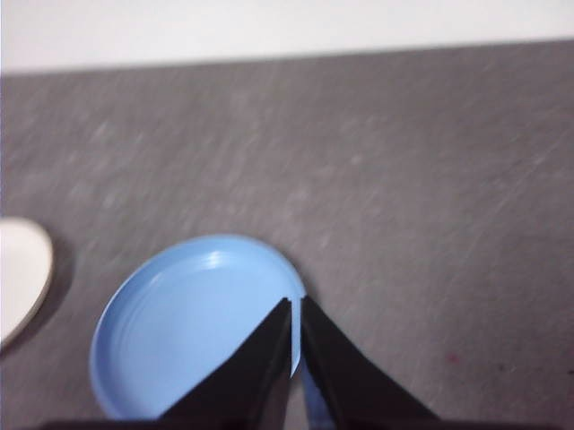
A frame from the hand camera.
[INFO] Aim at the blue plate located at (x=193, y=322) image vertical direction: Down.
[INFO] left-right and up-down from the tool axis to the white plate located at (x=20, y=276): 0.30 metres to the left, 0.16 metres down.
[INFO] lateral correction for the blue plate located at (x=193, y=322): Left.
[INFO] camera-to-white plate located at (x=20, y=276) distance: 0.45 metres.
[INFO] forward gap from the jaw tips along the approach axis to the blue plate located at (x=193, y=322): 0.22 metres.
